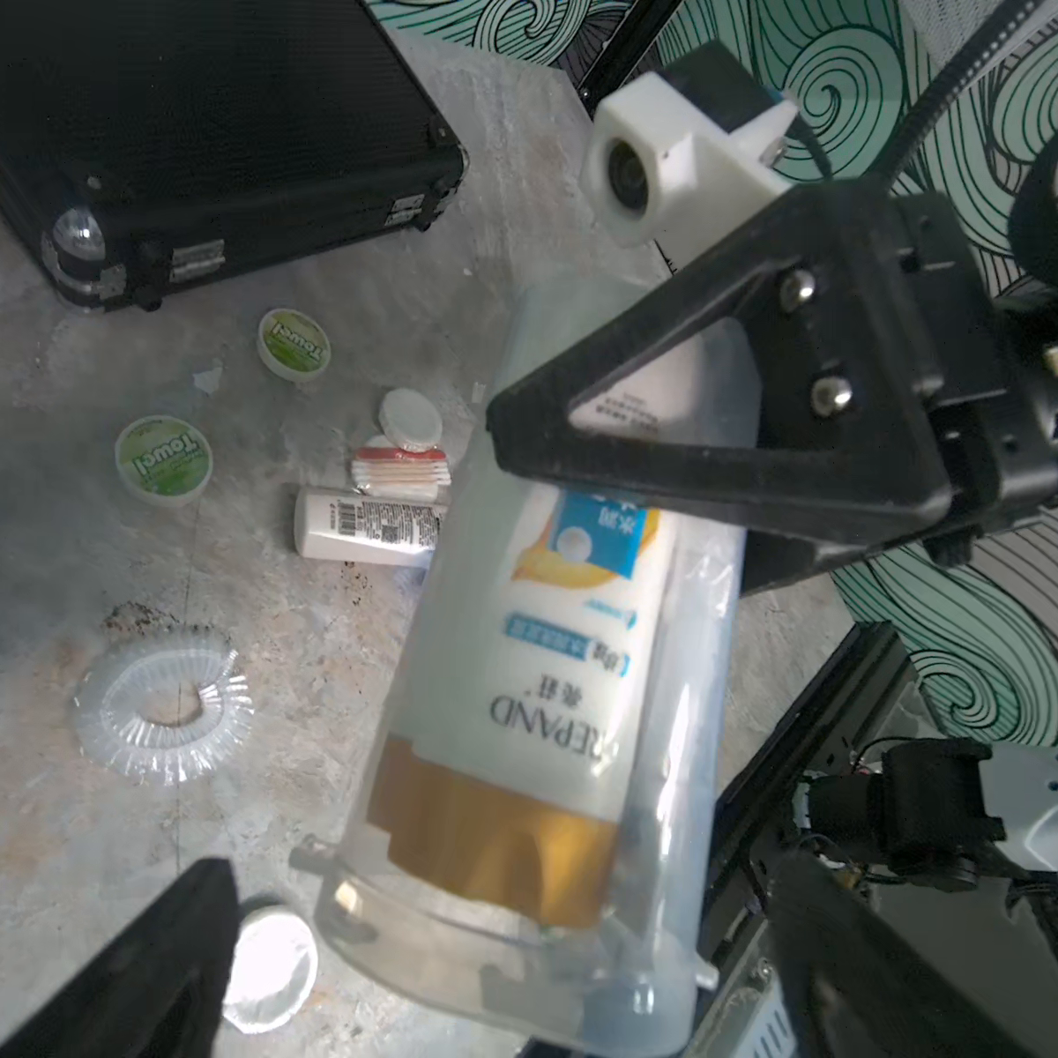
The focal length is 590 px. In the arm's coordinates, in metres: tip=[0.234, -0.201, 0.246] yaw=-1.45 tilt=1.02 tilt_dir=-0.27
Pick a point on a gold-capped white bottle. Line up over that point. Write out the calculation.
Gold-capped white bottle: at (537, 659)
Going straight down, the gripper lands at: (467, 873)
Offset right in the picture ≈ 0.006 m
Offset up in the picture ≈ 0.033 m
Picture right, in the arm's axes = (cos(yaw), sin(yaw)) = (cos(-1.45), sin(-1.45)) = (0.121, -0.993)
Picture up, in the arm's axes = (-sin(yaw), cos(yaw)) = (0.993, 0.121)
Move = offset right * picture right + offset up * picture up = 0.006 * (0.121, -0.993) + 0.033 * (0.993, 0.121) = (0.033, -0.002) m
Goal = tip + move = (0.234, -0.201) + (0.033, -0.002) = (0.267, -0.203) m
Distance to move = sqrt(0.033^2 + (-0.002)^2) = 0.033 m
Lined up already (within 0.02 m)? 0.033 >= 0.02, so no
